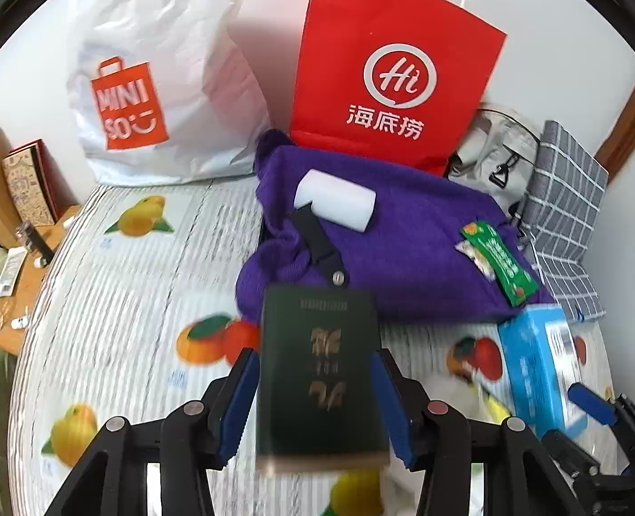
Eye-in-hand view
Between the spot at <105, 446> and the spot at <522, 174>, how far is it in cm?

About 50.9 centimetres

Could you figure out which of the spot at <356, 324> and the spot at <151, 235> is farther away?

The spot at <151, 235>

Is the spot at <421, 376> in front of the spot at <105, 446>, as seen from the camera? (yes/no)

No

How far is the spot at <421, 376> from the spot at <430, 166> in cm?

About 28.1 centimetres

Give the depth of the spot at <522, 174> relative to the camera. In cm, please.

About 33.0 centimetres

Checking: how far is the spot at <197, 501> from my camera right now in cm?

About 3.7 centimetres

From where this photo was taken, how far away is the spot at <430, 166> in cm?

About 35.6 centimetres

